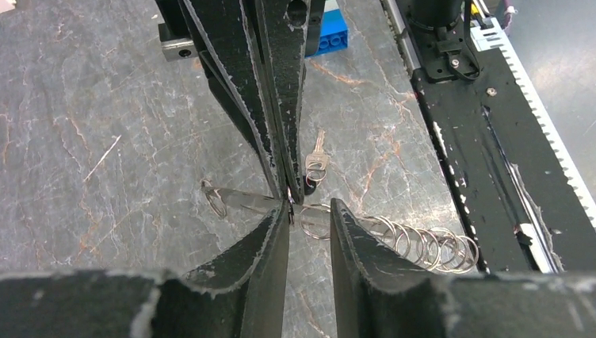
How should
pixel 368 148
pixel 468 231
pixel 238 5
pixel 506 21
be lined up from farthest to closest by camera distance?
pixel 506 21 > pixel 368 148 > pixel 468 231 > pixel 238 5

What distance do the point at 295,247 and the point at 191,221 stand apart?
11.8cm

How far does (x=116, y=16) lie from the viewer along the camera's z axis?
0.524m

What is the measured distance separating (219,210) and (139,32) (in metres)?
0.309

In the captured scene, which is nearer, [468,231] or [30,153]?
[468,231]

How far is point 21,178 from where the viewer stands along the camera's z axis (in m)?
0.430

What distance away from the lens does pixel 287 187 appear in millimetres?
150

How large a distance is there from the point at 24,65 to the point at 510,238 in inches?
26.30

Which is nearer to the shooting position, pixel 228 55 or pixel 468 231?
pixel 228 55

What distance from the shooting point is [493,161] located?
0.361 m

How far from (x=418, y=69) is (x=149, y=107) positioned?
1.136 feet

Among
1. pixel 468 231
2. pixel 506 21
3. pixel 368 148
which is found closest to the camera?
pixel 468 231

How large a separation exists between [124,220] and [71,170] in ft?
0.343

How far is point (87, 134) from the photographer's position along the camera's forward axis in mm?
443

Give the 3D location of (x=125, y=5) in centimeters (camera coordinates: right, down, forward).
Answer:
(-26.5, -25.2, 53.1)

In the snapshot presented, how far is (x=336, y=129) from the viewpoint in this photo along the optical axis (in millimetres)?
402

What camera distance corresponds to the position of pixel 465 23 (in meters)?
0.414

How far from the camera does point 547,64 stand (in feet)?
1.307

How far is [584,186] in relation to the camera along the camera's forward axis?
0.337 meters

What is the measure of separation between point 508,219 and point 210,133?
34.4 centimetres

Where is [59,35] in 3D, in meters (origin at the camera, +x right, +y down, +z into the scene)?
(-0.357, -0.200, 0.523)

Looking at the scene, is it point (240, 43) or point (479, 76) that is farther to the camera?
point (479, 76)

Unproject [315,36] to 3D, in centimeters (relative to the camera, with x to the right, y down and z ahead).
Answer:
(0.9, -6.7, 17.2)
